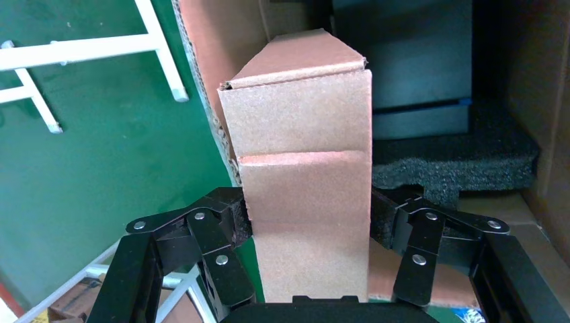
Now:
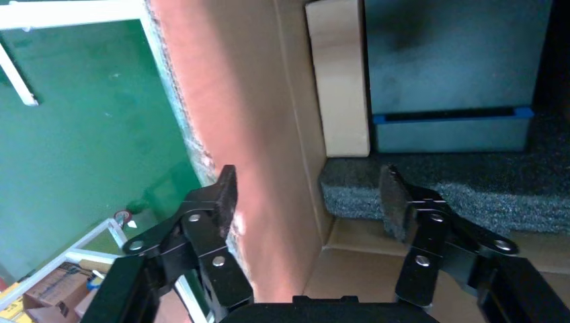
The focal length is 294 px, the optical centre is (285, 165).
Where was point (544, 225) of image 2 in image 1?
[481, 185]
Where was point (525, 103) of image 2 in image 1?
[467, 95]
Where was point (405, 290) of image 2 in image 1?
on the gripper
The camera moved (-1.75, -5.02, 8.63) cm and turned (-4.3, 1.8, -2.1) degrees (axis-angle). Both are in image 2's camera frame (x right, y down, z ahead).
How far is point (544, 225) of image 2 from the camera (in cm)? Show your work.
Match in image 1: (481, 185)
Lens distortion: small
Corrected for the turn = (481, 185) rotated by (4.3, -1.8, 2.1) degrees = (467, 170)
Disparity in x = 467 − 544 = -77 px
Pixels from centre = 467 − 285 = 182 px
Depth = (focal length × move right − pixels from centre × move ahead) / disparity = (294 × (-1.75) − 182 × 8.63) / (-77) = (-514.5 − 1570.66) / (-77) = -2085.16 / (-77) = 27.1 cm
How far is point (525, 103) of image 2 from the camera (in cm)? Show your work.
Match in image 1: (467, 95)
Lens distortion: small
Corrected for the turn = (467, 95) rotated by (4.3, -1.8, 2.1) degrees = (461, 79)
Disparity in x = 461 − 525 = -64 px
Pixels from centre = 461 − 285 = 176 px
Depth = (focal length × move right − pixels from centre × move ahead) / disparity = (294 × (-1.75) − 176 × 8.63) / (-64) = (-514.5 − 1518.88) / (-64) = -2033.38 / (-64) = 31.8 cm
